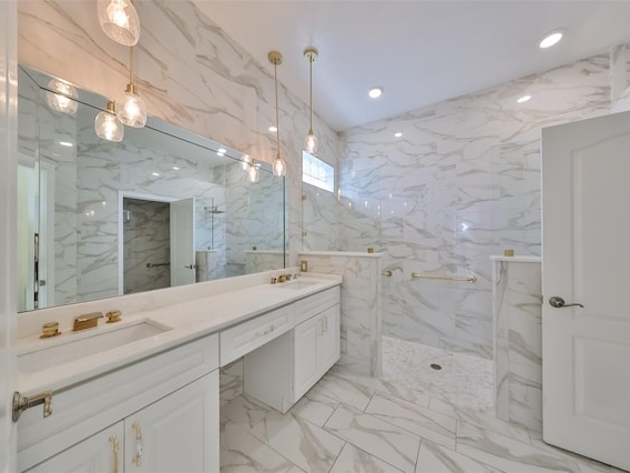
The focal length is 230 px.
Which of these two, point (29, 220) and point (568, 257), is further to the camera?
point (568, 257)

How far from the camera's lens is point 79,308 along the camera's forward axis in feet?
3.72

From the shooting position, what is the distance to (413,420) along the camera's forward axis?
1.69 m

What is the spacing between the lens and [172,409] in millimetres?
959

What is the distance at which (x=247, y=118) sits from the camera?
2.06 m

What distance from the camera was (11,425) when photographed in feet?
1.78

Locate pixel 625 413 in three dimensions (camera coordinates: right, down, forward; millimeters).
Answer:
(1740, 994, 1315)

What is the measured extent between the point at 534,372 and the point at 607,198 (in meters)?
1.19

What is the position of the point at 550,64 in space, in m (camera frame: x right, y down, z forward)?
(2.29, -1.67, 2.27)

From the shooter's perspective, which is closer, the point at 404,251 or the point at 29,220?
the point at 29,220

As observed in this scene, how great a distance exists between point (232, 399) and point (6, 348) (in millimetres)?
1840

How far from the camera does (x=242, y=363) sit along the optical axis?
200 cm

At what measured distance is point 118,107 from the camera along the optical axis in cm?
125

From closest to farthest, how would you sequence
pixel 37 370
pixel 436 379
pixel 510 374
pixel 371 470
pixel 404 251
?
1. pixel 37 370
2. pixel 371 470
3. pixel 510 374
4. pixel 436 379
5. pixel 404 251

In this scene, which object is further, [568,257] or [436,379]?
[436,379]

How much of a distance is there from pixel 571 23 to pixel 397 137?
1621 millimetres

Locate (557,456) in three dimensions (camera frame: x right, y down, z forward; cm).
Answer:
(147, 134, 142)

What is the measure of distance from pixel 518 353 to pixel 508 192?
5.61 ft

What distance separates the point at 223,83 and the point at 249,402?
257cm

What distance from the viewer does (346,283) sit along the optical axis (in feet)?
7.73

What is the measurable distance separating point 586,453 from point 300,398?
1.79 meters

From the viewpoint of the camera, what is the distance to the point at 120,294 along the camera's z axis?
1293 mm

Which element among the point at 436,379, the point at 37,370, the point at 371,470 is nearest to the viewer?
the point at 37,370
